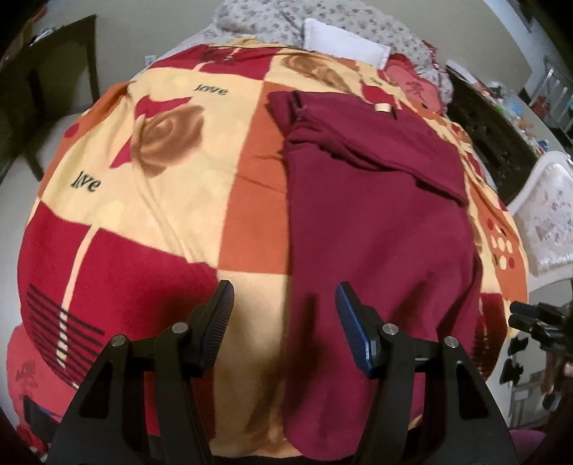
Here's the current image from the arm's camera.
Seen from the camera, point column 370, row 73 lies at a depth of 541 millimeters.
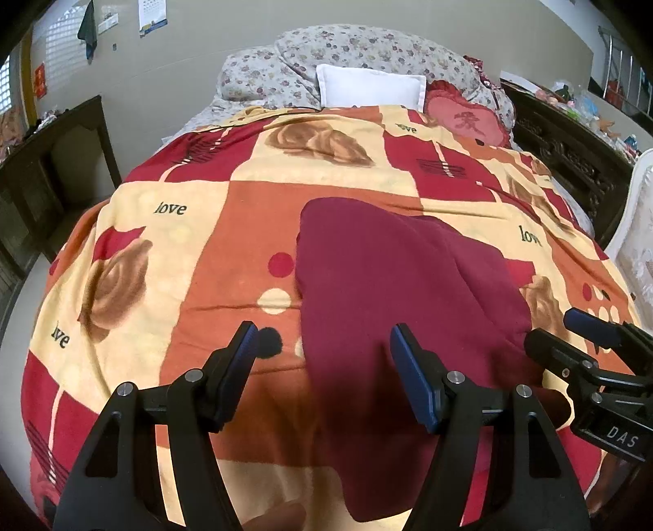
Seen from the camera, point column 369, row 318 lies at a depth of 160 millimeters.
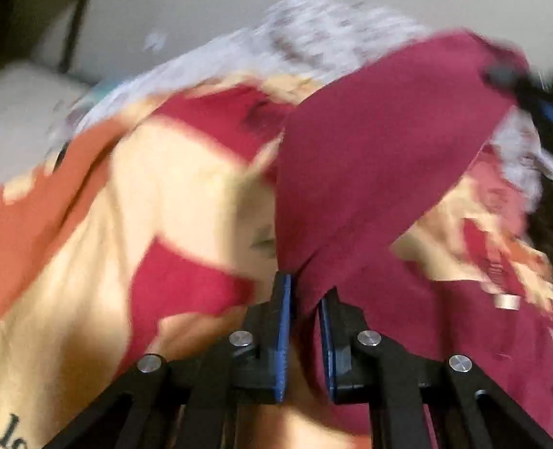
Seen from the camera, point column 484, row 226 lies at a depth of 547 millimeters.
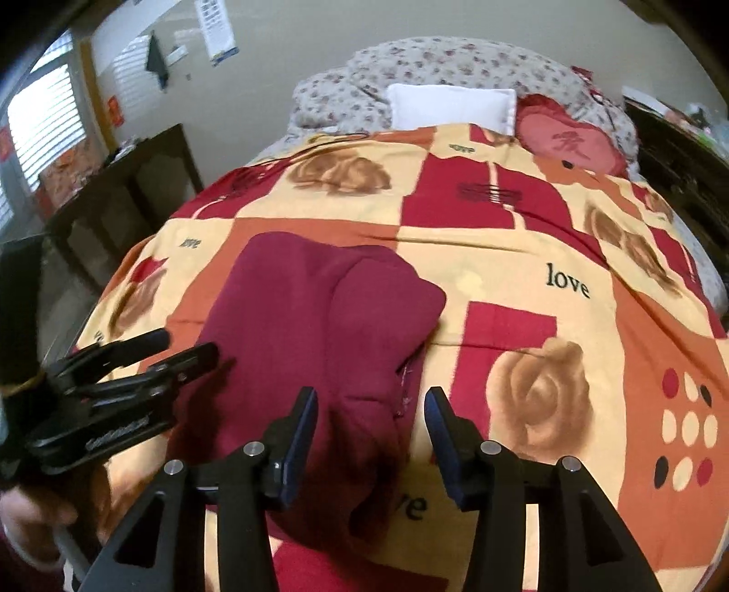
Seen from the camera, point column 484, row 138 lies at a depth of 475 millimeters.
